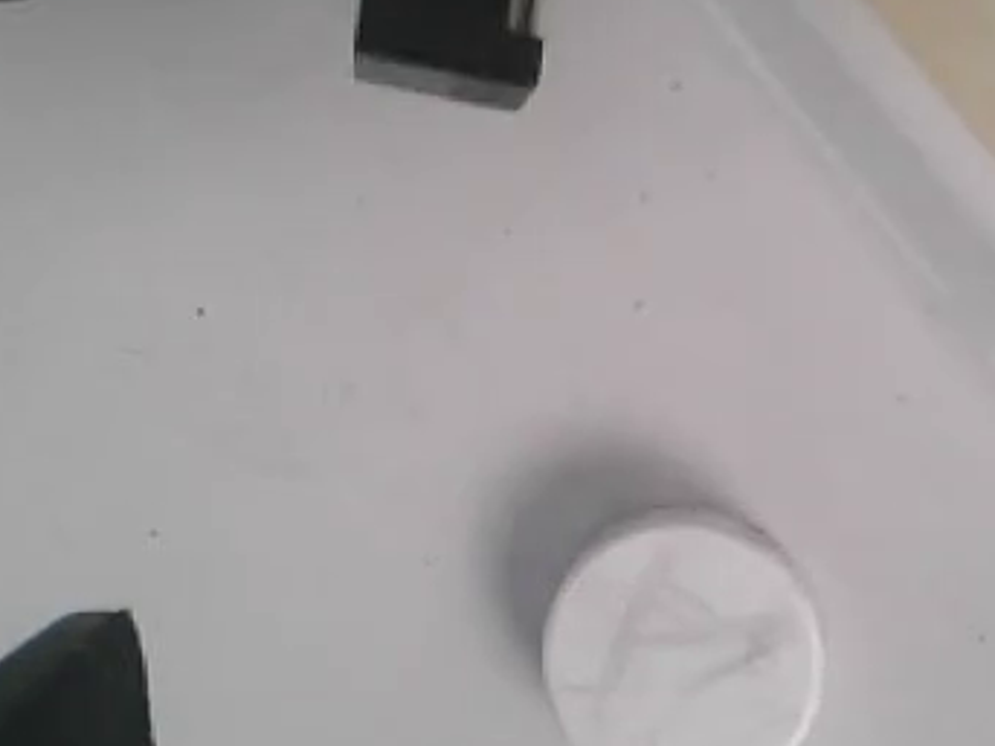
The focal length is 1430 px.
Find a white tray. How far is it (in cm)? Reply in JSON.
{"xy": [230, 396], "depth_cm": 21.9}
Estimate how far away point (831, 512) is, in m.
0.207
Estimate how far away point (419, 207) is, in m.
0.217
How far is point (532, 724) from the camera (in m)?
0.211
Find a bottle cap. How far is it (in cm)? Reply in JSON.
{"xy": [680, 654], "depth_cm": 20.3}
